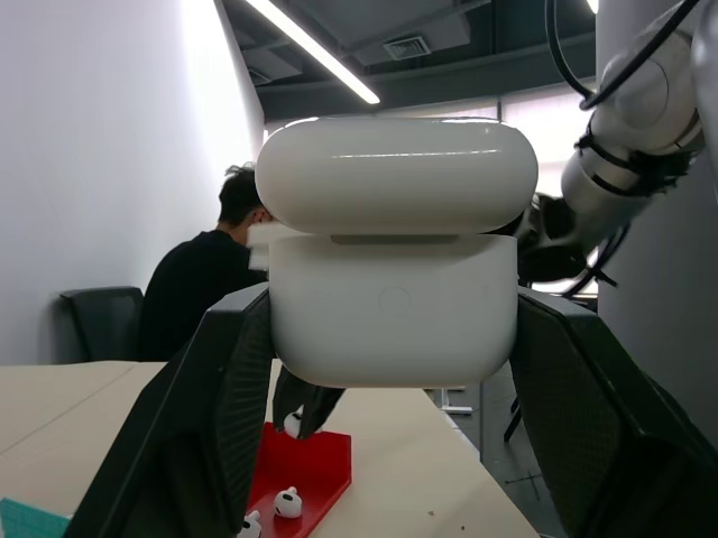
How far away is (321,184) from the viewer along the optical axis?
0.245 feet

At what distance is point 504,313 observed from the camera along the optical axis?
8.6cm

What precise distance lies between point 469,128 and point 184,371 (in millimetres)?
61

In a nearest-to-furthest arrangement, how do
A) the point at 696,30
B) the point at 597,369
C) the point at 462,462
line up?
the point at 597,369
the point at 696,30
the point at 462,462

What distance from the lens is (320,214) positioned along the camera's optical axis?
0.254ft

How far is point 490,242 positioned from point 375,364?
0.03m

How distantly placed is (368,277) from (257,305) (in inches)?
0.86

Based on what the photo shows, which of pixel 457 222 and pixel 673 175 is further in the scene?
pixel 673 175

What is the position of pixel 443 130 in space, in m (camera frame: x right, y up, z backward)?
(0.015, 0.024, -0.075)

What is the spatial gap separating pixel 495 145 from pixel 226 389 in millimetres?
58

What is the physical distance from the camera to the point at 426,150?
0.07 m

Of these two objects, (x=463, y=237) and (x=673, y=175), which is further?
(x=673, y=175)

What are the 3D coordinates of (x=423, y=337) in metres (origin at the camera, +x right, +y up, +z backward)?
(0.013, -0.013, -0.084)

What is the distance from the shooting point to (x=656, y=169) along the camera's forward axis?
0.28 meters

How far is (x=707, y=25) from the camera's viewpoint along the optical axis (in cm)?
22.8

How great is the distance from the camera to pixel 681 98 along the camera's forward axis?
24.8 centimetres

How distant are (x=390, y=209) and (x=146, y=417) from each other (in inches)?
1.95

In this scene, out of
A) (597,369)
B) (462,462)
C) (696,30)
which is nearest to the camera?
(597,369)

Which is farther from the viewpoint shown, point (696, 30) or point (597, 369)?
point (696, 30)

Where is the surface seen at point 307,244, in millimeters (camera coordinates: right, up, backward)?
(-10, 5, -87)

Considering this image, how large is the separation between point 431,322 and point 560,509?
38 millimetres

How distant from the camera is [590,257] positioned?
1.232ft

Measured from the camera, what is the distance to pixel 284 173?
0.247 feet
